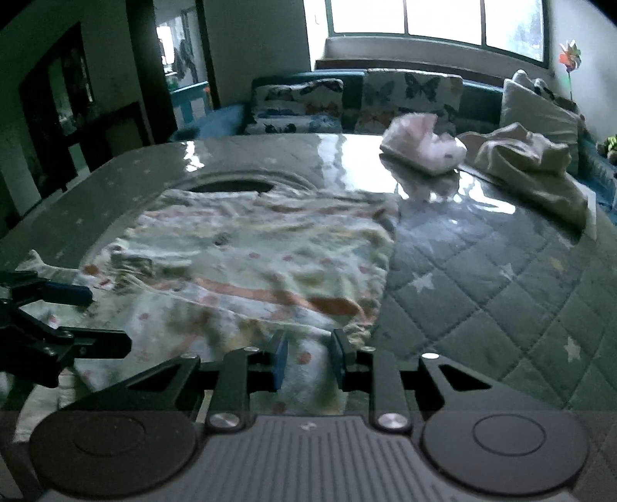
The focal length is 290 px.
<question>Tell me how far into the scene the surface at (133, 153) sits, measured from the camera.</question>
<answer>26.2 inches</answer>
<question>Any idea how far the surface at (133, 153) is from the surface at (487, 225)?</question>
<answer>33.5 inches</answer>
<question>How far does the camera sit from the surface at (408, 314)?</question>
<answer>7.7 inches</answer>
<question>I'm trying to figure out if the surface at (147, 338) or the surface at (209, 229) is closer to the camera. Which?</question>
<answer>the surface at (147, 338)</answer>
